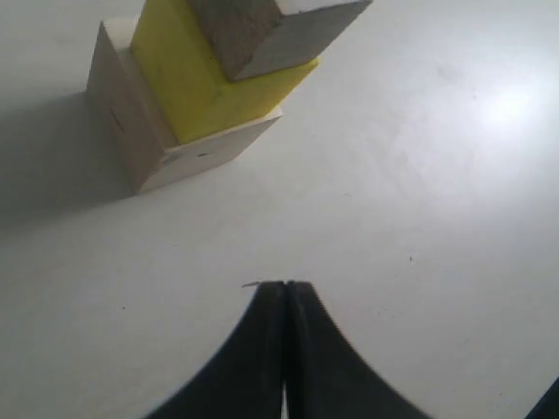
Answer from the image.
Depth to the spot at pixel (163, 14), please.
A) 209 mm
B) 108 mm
A
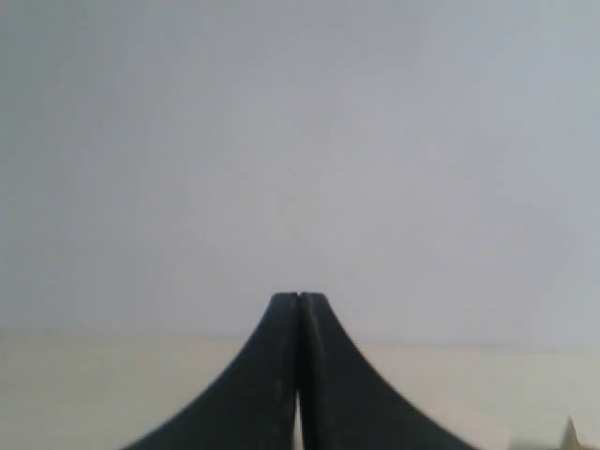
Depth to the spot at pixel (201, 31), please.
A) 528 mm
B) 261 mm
A
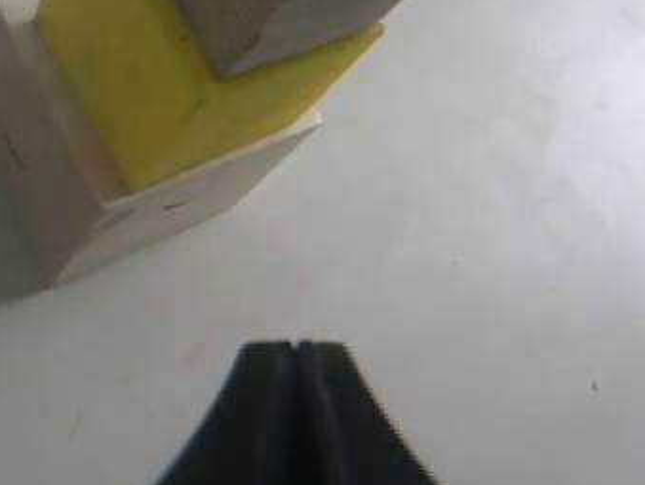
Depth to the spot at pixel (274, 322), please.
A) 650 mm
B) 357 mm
B
